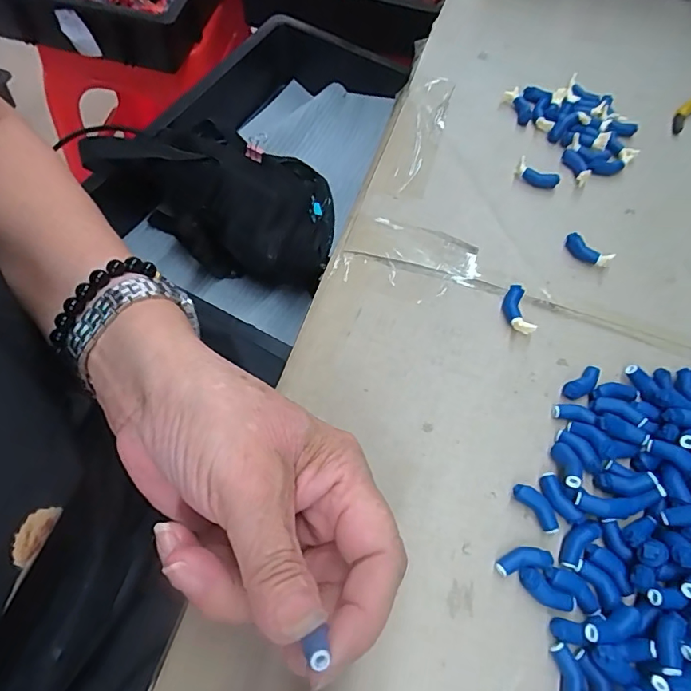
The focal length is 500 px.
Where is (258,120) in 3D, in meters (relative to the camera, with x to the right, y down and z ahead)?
(-0.123, -0.318, 0.701)

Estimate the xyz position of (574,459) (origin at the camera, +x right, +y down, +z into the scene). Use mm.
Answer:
(108, 54, 235)

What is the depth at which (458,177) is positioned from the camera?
0.329 metres

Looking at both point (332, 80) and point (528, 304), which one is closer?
point (528, 304)

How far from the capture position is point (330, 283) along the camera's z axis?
0.952 feet

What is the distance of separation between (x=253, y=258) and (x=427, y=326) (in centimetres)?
30.8

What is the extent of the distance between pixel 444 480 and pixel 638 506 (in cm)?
8.8

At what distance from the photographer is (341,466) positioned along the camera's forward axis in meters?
0.184

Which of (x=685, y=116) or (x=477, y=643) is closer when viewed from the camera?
(x=477, y=643)

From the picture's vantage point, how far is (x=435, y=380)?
0.836 feet

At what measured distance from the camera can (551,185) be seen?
0.329 meters

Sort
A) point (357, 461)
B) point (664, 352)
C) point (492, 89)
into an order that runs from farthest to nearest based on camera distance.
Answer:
point (492, 89) → point (664, 352) → point (357, 461)

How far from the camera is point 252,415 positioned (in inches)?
6.96

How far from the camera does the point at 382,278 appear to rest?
0.290 meters

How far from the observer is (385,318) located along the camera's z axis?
27.4cm

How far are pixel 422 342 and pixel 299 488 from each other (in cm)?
11.5

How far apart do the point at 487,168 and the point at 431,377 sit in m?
0.164

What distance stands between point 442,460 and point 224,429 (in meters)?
0.113

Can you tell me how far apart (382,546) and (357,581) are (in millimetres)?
14

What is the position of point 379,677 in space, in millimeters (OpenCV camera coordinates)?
(13, 130, 194)

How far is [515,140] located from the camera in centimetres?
35.5

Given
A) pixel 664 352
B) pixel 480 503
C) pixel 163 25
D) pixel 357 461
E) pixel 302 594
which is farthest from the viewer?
pixel 163 25

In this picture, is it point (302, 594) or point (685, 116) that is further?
point (685, 116)
